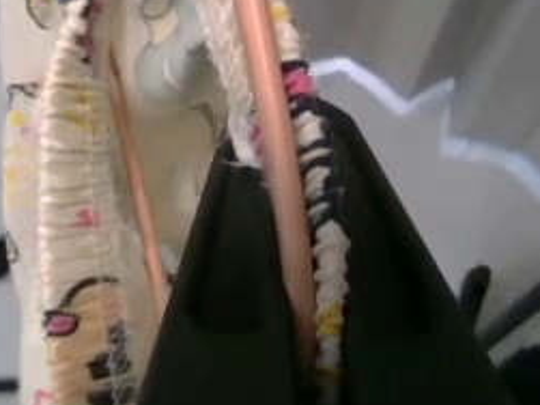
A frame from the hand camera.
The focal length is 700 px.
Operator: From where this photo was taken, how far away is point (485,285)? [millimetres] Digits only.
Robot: 1193
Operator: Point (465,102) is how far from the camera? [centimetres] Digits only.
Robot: 129.7
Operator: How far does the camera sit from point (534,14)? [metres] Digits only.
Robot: 1.067
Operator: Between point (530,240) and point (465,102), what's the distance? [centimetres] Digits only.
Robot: 27.0
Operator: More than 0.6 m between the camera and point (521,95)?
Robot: yes
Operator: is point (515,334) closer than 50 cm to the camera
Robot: no
